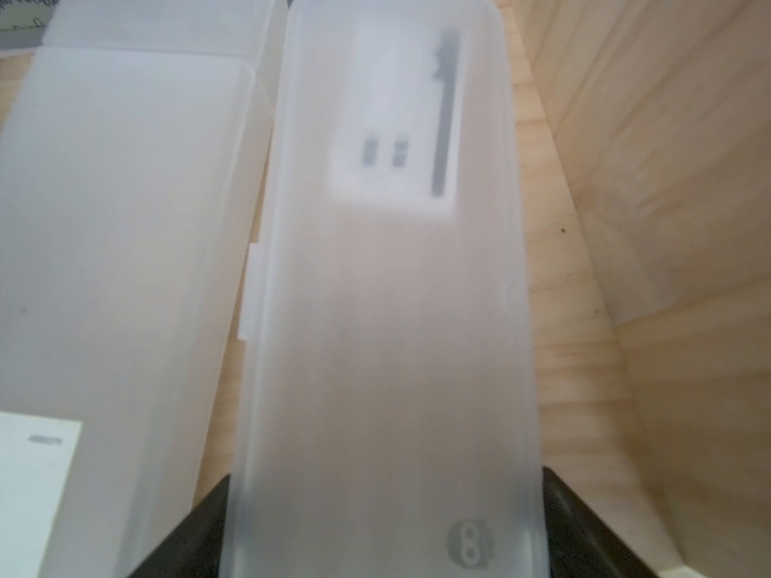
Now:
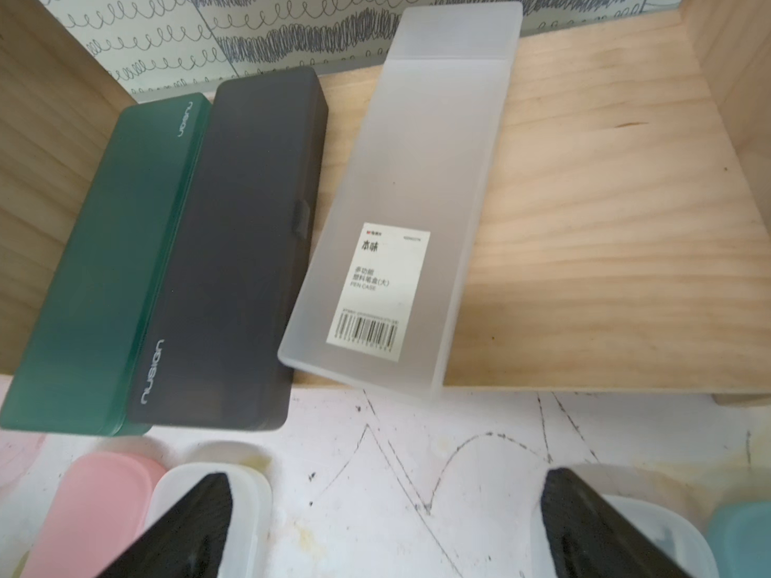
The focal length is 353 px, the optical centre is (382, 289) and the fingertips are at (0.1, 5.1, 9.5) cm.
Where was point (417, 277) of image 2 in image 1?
[47, 534]
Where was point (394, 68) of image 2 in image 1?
[50, 65]
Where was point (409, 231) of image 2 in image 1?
[42, 422]
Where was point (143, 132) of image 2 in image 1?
out of view
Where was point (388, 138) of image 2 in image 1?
[26, 210]
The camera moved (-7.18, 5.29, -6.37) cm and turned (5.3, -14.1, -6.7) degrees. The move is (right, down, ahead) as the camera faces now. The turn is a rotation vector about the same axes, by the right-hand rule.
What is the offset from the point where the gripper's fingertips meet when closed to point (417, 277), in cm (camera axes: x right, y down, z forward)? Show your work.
Match in image 1: (47, 534)
Lens distortion: small
Corrected for the turn = (47, 534) rotated by (-5.3, 14.1, 6.7) degrees = (147, 502)
Disparity in x = 147 − 417 = -270 px
Pixels from centre = 147 − 382 = -235 px
Depth = (focal length × move right − pixels from centre × move ahead) ÷ disparity = (353 × (-7.18) − (-235) × (-6.37)) ÷ (-270) = (-2534.54 − 1496.95) ÷ (-270) = -4031.49 ÷ (-270) = 14.9 cm
Right of the camera = (x − centre x) × depth ÷ focal length = (417 − 382) × 14.9 ÷ 353 = 1.5 cm
Down from the camera = (y − centre y) × depth ÷ focal length = (277 − 289) × 14.9 ÷ 353 = -0.5 cm
From the fingertips = (right, down, depth) − fingertips = (1.5, -0.5, 14.9) − (0.1, 5.1, 9.5) = (1.4, -5.6, 5.4) cm
Between the fingers? no
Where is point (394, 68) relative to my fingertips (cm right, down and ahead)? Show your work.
Match in image 1: (50, 65)
Lens distortion: small
Corrected for the turn = (50, 65) rotated by (-5.3, 14.1, 6.7) degrees = (216, 114)
Disparity in x = 216 − 394 = -178 px
Pixels from centre = 216 − 382 = -166 px
Depth = (focal length × move right − pixels from centre × move ahead) ÷ disparity = (353 × (-7.18) − (-166) × (-6.37)) ÷ (-178) = (-2534.54 − 1057.42) ÷ (-178) = -3591.96 ÷ (-178) = 20.2 cm
Right of the camera ≈ 0.7 cm
Down from the camera ≈ -11.8 cm
From the fingertips = (right, down, depth) − fingertips = (0.7, -11.8, 20.2) − (0.1, 5.1, 9.5) = (0.6, -16.9, 10.7) cm
Between the fingers? no
